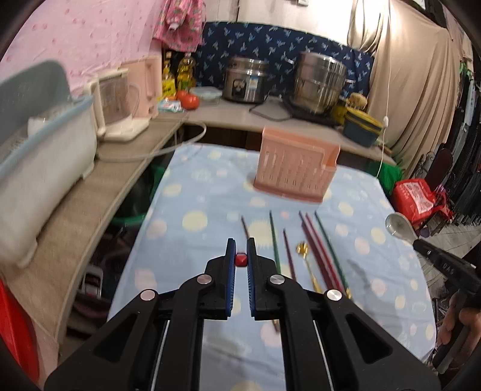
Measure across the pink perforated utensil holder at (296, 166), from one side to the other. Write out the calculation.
Physical size ~ 15.6 cm
Edge pixels: (288, 197), (302, 135)
Size in the image = sqrt((302 - 288)**2 + (197 - 135)**2) = 64 px
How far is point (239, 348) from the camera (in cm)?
20.0
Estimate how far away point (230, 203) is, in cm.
42.0
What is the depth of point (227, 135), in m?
0.846
